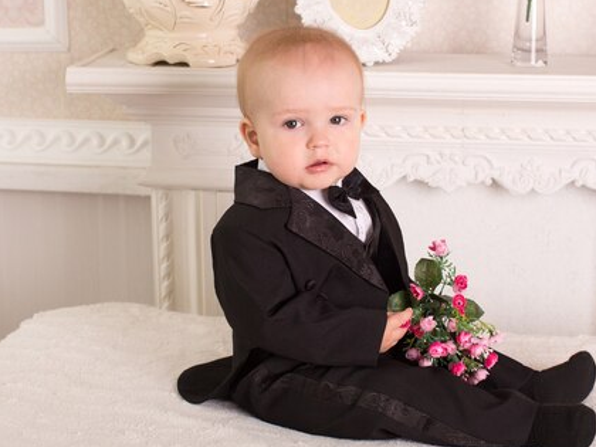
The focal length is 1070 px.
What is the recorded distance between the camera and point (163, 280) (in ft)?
8.55

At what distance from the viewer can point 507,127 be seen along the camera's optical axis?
2.34 meters

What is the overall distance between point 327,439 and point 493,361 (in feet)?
1.04

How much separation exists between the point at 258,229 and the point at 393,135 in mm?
682

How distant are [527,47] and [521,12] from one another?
8cm

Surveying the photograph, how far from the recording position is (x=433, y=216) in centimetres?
251

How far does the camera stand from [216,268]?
1.85 m

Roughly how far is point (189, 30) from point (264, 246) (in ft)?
2.25

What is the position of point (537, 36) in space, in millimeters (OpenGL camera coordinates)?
(511, 401, -2257)

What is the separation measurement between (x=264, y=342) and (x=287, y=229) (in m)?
0.20

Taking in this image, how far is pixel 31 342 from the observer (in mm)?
2107

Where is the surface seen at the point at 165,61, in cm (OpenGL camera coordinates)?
(-29, 35, -234)

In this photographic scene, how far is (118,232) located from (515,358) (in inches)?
46.5

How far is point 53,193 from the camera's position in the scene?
2.79 metres

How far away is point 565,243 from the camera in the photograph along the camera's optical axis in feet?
8.13

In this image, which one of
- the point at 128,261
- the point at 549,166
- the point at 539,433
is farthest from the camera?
the point at 128,261

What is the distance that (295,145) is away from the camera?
1.81 meters

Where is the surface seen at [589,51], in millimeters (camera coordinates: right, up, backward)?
(676, 398, -2442)

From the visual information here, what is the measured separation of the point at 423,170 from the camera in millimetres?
2419

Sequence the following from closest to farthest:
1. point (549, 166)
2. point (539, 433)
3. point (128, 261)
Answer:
1. point (539, 433)
2. point (549, 166)
3. point (128, 261)

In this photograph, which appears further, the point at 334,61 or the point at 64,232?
the point at 64,232

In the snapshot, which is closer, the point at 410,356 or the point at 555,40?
the point at 410,356

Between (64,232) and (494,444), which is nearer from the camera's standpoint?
(494,444)
